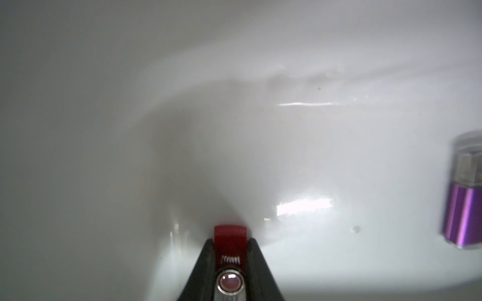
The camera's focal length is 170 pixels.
Give the fingertip-relative position of the red usb flash drive at (x=230, y=234), gripper frame. Report lengths in m. Positive means right and down and forward.
Answer: [-0.003, -0.007, 0.002]
